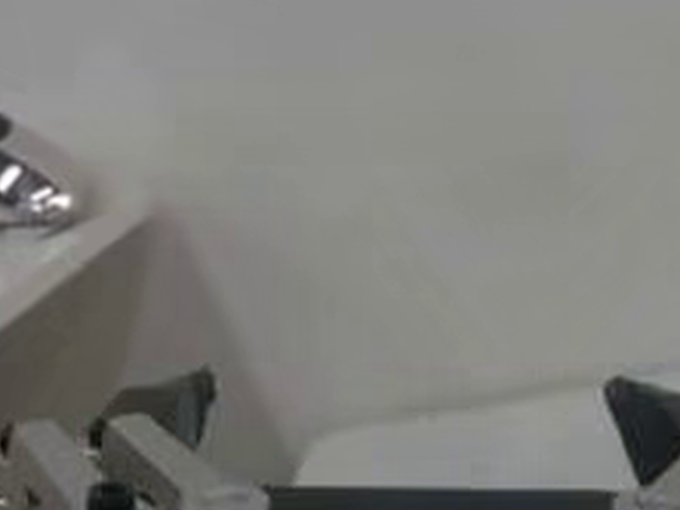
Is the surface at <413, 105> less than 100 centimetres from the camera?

yes

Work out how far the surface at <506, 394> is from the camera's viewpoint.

about 74.4 centimetres

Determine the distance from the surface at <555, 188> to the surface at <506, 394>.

about 15.7 centimetres

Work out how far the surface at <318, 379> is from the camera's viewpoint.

about 77.2 centimetres

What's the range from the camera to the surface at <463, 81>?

about 68.3 centimetres

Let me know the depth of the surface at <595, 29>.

about 65.6 centimetres

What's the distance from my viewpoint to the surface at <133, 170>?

about 74.9 centimetres

